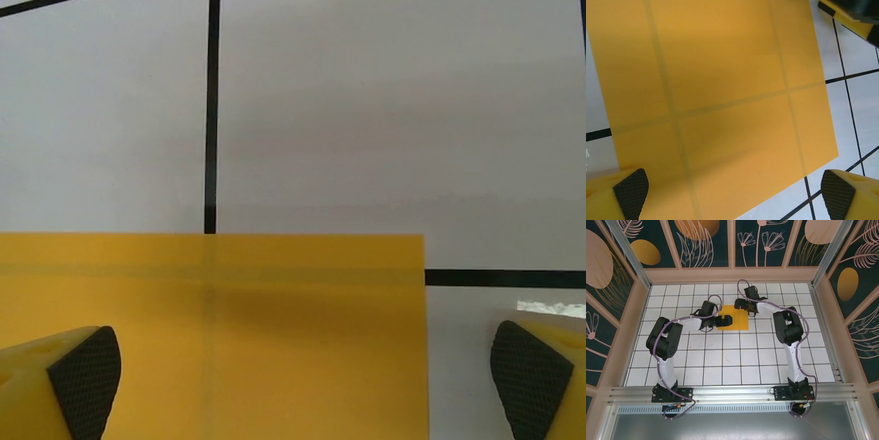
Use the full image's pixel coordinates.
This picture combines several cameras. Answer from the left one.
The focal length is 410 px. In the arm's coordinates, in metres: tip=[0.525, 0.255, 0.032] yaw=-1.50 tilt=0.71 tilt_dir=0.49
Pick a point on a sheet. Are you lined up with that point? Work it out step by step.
Sheet: at (276, 335)
Where the gripper would land, going straight down: (324, 335)
Gap right in the image: about -0.014 m
Gap up in the image: about 0.000 m
Image right, in the arm's axes = (cos(yaw), sin(yaw)) = (cos(-1.50), sin(-1.50)) = (0.071, -0.997)
Image up, in the arm's axes = (-sin(yaw), cos(yaw)) = (0.997, 0.071)
Move = gap right * image right + gap up * image up = -0.014 * (0.071, -0.997) + 0.000 * (0.997, 0.071) = (-0.001, 0.014) m
Goal = tip + move = (0.525, 0.255) + (-0.001, 0.014) = (0.524, 0.269) m
Distance to move = sqrt((-0.001)^2 + 0.014^2) = 0.014 m
Lined up (within 0.02 m)? 0.014 < 0.02, so yes
